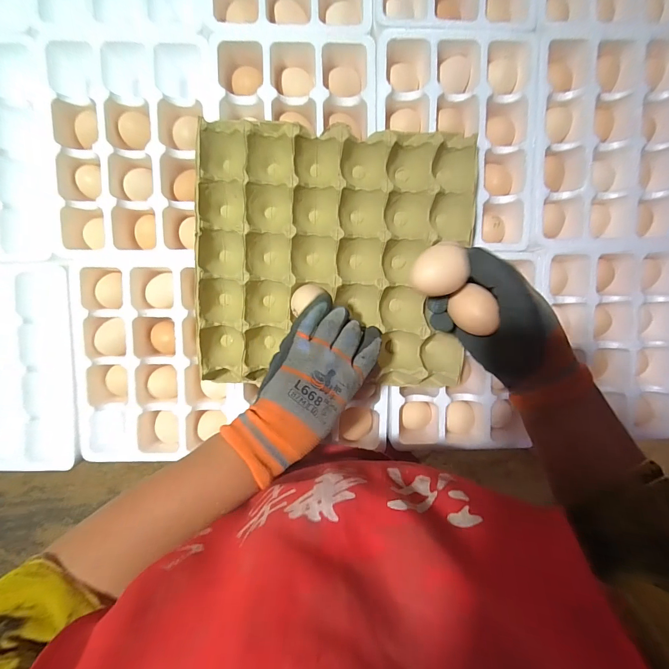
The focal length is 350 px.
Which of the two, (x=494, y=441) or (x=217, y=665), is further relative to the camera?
(x=494, y=441)

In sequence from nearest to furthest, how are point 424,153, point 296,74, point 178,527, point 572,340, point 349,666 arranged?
point 349,666 < point 178,527 < point 424,153 < point 296,74 < point 572,340

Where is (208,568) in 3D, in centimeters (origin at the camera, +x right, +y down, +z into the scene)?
(-7.5, 14.0, 20.6)

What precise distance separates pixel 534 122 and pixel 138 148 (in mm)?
472

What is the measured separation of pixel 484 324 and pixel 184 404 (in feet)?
1.132

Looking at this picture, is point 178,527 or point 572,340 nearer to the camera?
point 178,527

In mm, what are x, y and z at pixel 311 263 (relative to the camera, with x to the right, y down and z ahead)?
(-27, -83, 404)

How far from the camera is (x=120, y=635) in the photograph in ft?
0.548

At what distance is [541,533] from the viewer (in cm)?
21.1

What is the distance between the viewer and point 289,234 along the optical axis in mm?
358

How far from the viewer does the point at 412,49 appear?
411 millimetres

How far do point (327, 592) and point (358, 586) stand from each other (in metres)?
0.017

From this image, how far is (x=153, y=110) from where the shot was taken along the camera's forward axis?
1.263ft

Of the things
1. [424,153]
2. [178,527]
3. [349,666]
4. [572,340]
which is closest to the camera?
[349,666]

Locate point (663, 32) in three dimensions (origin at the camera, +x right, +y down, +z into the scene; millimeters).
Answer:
(399, -366, 420)

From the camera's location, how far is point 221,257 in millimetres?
393

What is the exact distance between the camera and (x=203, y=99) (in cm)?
46.3

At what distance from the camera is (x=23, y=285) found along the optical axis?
1.301ft

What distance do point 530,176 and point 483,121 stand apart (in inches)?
3.38

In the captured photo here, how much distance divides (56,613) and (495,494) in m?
0.295

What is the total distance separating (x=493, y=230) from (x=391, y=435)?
0.284 m

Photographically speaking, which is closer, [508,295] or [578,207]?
[508,295]

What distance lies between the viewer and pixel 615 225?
443mm
